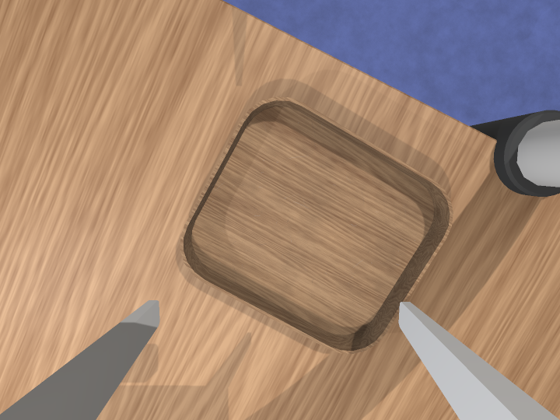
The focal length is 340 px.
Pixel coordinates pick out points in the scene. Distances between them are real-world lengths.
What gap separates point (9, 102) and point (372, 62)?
102.6cm

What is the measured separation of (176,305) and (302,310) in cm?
14.4

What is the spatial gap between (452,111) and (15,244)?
47.67 inches

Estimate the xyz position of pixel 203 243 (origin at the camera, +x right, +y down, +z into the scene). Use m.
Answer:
(-0.085, 0.037, 0.379)

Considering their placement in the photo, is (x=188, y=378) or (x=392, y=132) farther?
(x=188, y=378)

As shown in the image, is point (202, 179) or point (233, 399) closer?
point (202, 179)

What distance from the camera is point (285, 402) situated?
1.339 ft

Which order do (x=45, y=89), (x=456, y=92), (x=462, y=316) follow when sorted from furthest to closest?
(x=456, y=92), (x=462, y=316), (x=45, y=89)

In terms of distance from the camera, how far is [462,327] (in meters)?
0.399

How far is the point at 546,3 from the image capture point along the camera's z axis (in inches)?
43.28

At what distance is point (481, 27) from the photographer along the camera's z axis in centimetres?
110.6

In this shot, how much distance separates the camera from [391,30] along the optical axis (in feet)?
3.622

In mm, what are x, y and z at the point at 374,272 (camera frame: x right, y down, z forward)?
(107, 71, 386)

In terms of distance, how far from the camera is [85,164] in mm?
369

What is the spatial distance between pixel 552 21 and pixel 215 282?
4.572 ft

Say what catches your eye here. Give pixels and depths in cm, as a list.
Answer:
- tray (315, 226): 37.8 cm

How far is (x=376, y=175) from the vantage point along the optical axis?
0.372 m

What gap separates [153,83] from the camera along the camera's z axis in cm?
36.0
